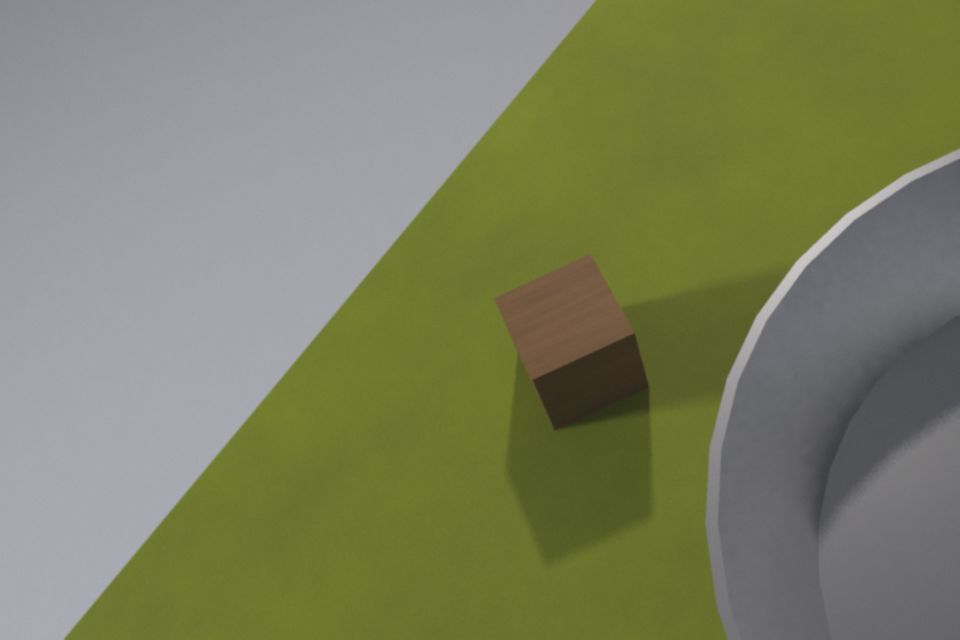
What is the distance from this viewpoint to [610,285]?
0.382 meters

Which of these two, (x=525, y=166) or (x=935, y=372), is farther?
(x=525, y=166)

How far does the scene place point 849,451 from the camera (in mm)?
325

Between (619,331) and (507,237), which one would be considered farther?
(507,237)

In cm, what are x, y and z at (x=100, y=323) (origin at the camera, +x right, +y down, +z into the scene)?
(-48.1, 0.4, 142.8)

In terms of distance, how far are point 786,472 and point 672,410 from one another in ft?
0.165

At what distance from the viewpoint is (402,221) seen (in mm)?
1391

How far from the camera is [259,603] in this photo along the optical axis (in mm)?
351

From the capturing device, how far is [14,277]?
1513 millimetres

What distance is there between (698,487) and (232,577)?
14.9 centimetres

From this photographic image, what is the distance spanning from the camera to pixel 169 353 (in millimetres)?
1372

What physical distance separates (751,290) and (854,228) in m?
0.054

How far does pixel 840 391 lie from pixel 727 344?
4.3 cm

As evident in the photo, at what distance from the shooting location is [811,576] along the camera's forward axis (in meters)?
0.305

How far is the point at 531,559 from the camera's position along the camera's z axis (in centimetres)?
33.6

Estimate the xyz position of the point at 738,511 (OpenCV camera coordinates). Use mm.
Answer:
(66, 49, 288)

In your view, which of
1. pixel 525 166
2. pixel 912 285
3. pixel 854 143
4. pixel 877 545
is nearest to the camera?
pixel 877 545

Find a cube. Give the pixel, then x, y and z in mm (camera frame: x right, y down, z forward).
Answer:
(573, 341), at (28, 6, 334)
